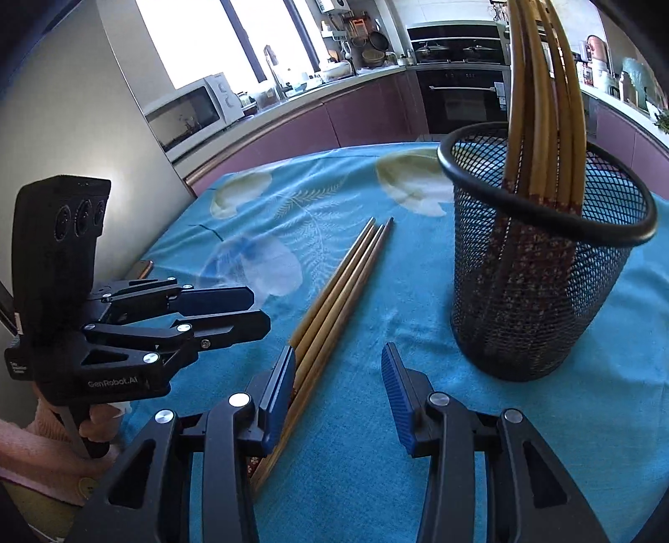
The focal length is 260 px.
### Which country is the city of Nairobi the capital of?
Nairobi is the capital of Kenya.

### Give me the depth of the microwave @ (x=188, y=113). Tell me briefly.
It's 63.2 cm away.

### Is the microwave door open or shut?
Shut

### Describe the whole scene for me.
A table covered with a blue, leaf-patterned cloth stands in a kitchen, with a bundle of wooden chopsticks lying on it and more standing in a black mesh holder. Black gripper jaws reach in from the bottom, and another black gripper device is at the left near someone's hand. Behind the table are purple cabinets, a light countertop, a microwave, an oven and a bright window.

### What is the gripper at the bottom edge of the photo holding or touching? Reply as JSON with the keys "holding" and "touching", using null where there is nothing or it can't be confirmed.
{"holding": null, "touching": null}

